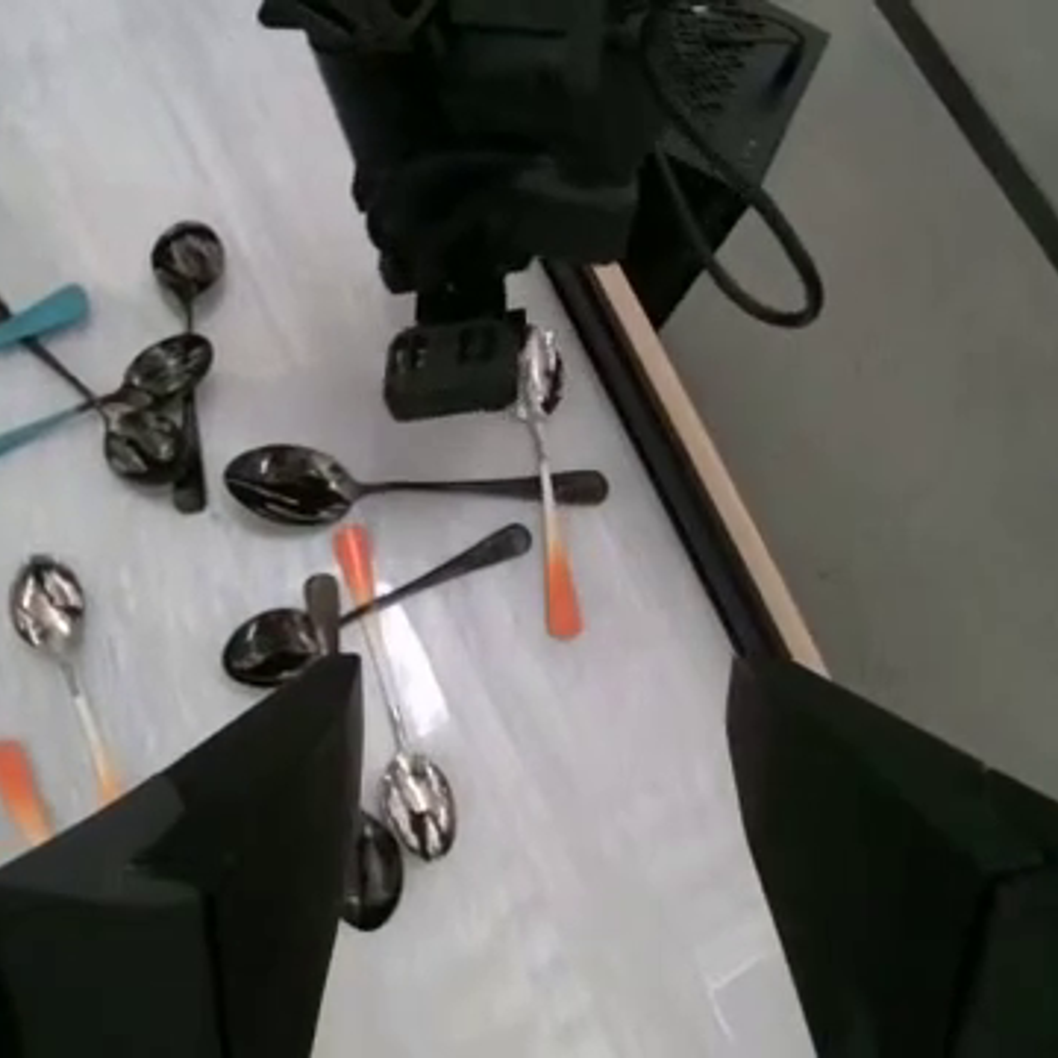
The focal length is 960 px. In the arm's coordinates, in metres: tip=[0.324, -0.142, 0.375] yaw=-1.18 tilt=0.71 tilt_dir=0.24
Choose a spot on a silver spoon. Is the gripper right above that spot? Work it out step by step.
Silver spoon: at (42, 598)
Spot straight below the gripper: (362, 832)
Error right in the image ≈ -0.160 m
Error up in the image ≈ 0.107 m
Image right, in the arm's axes = (cos(yaw), sin(yaw)) = (cos(-1.18), sin(-1.18)) = (0.381, -0.925)
Image up, in the arm's axes = (-sin(yaw), cos(yaw)) = (0.925, 0.381)
Move = error right · image right + error up · image up = -0.160 · (0.381, -0.925) + 0.107 · (0.925, 0.381) = (0.038, 0.189) m
Goal = tip + move = (0.324, -0.142) + (0.038, 0.189) = (0.362, 0.047) m
Distance to move = √(0.038² + 0.189²) = 0.193 m
Lined up (within 0.02 m)? 0.193 ≥ 0.02, so no
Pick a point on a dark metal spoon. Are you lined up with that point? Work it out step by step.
Dark metal spoon: at (292, 483)
Spot straight below the gripper: (362, 832)
Error right in the image ≈ -0.042 m
Error up in the image ≈ 0.169 m
Image right, in the arm's axes = (cos(yaw), sin(yaw)) = (cos(-1.18), sin(-1.18)) = (0.381, -0.925)
Image up, in the arm's axes = (-sin(yaw), cos(yaw)) = (0.925, 0.381)
Move = error right · image right + error up · image up = -0.042 · (0.381, -0.925) + 0.169 · (0.925, 0.381) = (0.140, 0.103) m
Goal = tip + move = (0.324, -0.142) + (0.140, 0.103) = (0.464, -0.039) m
Distance to move = √(0.140² + 0.103²) = 0.174 m
Lined up (within 0.02 m)? 0.174 ≥ 0.02, so no
